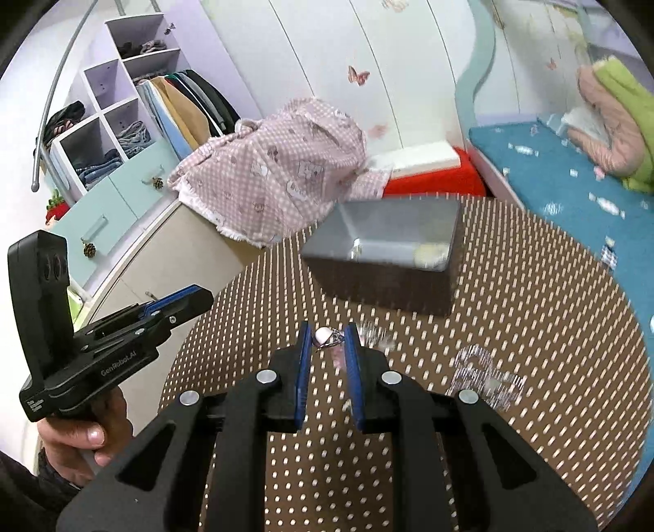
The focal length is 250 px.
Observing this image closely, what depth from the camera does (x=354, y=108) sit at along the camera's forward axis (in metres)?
1.23

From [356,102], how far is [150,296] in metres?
1.39

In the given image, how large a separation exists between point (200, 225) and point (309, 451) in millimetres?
1055

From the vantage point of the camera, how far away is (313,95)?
120.0cm

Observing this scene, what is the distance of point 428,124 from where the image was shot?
1.20 meters

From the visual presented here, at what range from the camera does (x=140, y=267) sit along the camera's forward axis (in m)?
0.72

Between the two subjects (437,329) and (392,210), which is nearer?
(437,329)

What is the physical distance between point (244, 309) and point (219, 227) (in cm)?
75.4

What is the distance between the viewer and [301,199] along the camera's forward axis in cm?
86.7

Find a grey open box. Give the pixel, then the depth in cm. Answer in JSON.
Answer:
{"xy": [392, 245], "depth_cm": 30.0}

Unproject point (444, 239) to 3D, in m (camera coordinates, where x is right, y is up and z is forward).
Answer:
(0.129, 0.030, 0.256)

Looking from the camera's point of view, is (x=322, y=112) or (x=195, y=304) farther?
(x=322, y=112)

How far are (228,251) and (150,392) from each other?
738 millimetres

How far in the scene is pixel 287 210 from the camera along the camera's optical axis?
2.776 ft

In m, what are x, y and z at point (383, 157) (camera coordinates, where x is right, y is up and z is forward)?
(0.322, 0.620, 1.315)

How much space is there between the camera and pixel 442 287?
0.18 meters

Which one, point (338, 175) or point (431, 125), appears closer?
point (338, 175)

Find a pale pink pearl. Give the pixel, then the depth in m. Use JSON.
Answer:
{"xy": [324, 337], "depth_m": 0.124}

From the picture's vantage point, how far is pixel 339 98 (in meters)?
1.20
